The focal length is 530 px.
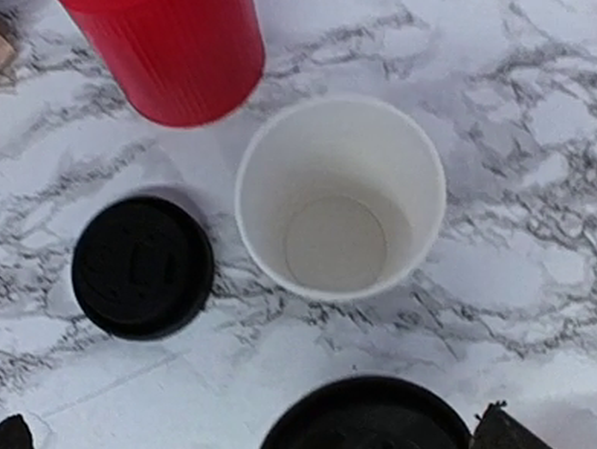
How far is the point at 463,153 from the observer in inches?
13.12

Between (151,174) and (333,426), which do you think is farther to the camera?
(151,174)

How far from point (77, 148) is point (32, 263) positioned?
87 millimetres

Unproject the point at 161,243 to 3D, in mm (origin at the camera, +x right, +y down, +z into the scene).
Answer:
(-80, 12, 299)

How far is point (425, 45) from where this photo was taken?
14.02 inches

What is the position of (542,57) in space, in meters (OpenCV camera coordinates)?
(0.184, -0.120, 0.350)

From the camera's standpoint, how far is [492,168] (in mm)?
330

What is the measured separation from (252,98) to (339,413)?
0.231 meters

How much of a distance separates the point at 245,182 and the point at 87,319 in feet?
0.544

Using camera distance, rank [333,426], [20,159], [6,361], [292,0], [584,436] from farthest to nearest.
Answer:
[292,0]
[20,159]
[6,361]
[584,436]
[333,426]

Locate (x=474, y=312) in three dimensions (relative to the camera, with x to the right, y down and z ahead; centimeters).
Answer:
(10.7, 5.4, 30.7)

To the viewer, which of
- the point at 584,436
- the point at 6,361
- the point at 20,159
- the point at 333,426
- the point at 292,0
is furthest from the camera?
the point at 292,0

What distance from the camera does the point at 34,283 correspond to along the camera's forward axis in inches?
12.67

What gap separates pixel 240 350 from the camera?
0.307 m

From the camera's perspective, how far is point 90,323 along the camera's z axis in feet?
1.029

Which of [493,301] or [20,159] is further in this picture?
[20,159]

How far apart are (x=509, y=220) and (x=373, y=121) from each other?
13.8 cm

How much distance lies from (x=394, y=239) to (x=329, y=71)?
0.131 m

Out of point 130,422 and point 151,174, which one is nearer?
point 130,422

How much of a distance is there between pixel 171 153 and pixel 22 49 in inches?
6.75

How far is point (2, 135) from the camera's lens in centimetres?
35.2

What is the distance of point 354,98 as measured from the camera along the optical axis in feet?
0.745

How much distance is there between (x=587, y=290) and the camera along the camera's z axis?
30.7 cm
